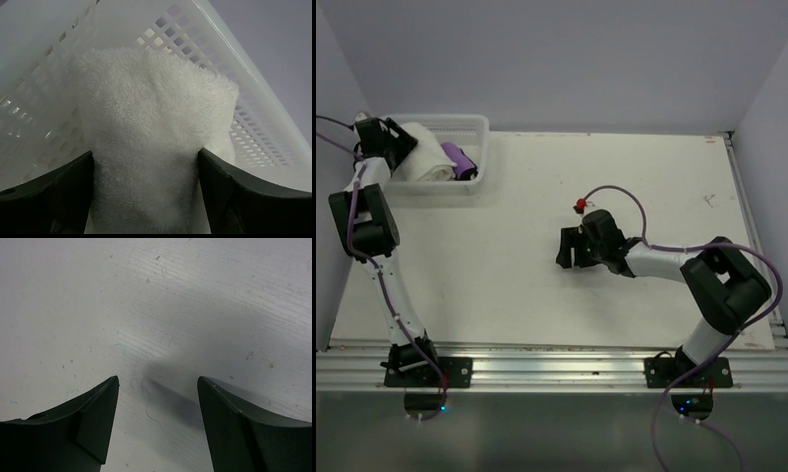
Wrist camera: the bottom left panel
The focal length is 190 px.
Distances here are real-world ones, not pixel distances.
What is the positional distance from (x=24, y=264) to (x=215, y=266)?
20.4cm

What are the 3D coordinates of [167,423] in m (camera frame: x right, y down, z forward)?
(0.006, 0.059, 0.171)

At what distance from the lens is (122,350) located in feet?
0.578

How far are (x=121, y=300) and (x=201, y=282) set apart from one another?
7.0 cm

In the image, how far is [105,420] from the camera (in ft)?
0.374

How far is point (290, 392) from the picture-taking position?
130 mm

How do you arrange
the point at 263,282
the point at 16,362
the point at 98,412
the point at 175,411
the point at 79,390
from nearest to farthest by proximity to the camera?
1. the point at 98,412
2. the point at 263,282
3. the point at 175,411
4. the point at 79,390
5. the point at 16,362

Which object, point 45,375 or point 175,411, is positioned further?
point 45,375

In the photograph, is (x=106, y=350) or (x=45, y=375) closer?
(x=106, y=350)

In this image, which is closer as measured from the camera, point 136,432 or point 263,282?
point 263,282

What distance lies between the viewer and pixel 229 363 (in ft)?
0.465

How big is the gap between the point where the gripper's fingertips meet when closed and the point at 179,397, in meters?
0.027

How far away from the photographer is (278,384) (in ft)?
0.431

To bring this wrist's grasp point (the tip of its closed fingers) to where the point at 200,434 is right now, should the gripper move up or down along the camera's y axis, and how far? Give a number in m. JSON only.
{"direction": "down", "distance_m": 0.046}

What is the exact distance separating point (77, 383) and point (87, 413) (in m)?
0.131

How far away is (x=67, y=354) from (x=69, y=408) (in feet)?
0.446

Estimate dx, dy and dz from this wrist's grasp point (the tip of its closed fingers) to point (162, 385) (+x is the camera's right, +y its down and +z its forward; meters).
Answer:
(0.003, 0.005, 0.017)

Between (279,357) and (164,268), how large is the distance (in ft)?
0.348

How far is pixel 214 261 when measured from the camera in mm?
134

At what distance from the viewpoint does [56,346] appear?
8.20 inches

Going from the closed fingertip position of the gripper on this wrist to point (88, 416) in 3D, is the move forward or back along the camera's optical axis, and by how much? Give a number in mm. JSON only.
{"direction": "back", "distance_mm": 62}

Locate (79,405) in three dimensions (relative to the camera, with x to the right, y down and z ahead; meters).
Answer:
(-0.037, 0.022, 0.087)

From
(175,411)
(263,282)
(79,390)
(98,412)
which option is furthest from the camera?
(79,390)

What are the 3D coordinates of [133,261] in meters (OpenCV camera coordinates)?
(-0.022, -0.079, 0.157)

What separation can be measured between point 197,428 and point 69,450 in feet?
0.374

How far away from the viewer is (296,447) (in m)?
0.048

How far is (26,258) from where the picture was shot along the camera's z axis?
0.203 m
